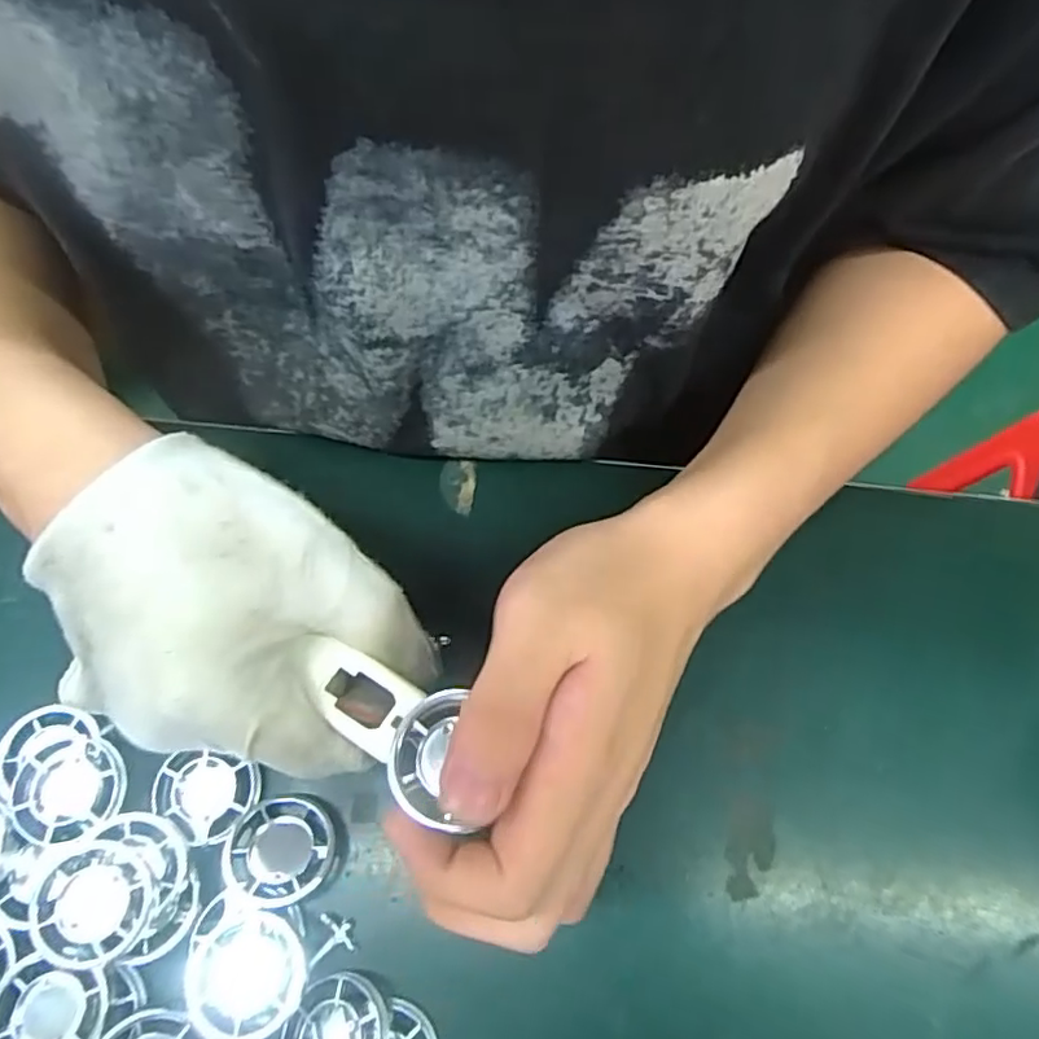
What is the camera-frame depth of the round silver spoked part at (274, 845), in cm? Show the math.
Edges: (221, 852), (341, 852)
Physical size across the line of sight ≈ 4.5 cm
Size in pixels = 341 - 221 = 120 px
Focal length ≈ 720 px
Depth = focal length · physical size / size in pixels = 720 · 4.5 / 120 = 27.0 cm
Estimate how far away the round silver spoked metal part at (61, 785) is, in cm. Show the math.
Edges: (11, 791), (125, 791)
Physical size across the line of sight ≈ 4.2 cm
Size in pixels = 125 - 11 = 114 px
Depth = focal length · physical size / size in pixels = 720 · 4.2 / 114 = 26.5 cm
